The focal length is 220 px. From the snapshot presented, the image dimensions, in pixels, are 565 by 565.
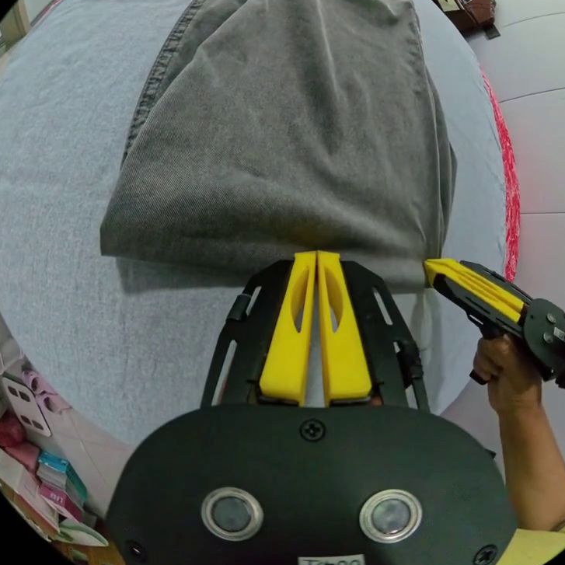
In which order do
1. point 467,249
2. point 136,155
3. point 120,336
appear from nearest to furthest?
point 136,155, point 120,336, point 467,249

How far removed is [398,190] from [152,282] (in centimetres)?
30.9

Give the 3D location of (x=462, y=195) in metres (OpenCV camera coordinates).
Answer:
(0.404, -0.190, 0.358)

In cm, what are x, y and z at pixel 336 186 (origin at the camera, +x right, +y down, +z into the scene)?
(5.8, -10.5, 22.2)

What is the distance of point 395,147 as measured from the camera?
242 mm

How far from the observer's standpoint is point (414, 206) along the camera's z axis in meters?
0.263

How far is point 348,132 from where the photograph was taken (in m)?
0.218

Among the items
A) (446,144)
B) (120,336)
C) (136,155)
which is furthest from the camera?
(446,144)

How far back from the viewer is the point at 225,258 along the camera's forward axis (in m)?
0.181

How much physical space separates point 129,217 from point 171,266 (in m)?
0.067

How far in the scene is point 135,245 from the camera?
13.9 centimetres

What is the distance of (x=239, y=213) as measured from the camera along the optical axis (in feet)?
0.547

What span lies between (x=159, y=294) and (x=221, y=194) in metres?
0.107

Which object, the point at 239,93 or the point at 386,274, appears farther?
the point at 386,274

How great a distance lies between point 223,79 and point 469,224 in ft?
1.816

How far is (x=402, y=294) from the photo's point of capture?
303 mm

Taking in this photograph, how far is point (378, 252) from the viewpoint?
0.822 ft

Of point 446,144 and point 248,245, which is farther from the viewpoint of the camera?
point 446,144

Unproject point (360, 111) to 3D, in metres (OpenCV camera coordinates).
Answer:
(0.096, -0.223, 0.218)

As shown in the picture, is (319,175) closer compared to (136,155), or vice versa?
(136,155)

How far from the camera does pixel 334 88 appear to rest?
195mm

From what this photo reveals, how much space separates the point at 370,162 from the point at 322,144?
7.1 cm

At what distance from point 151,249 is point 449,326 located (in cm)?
53.5
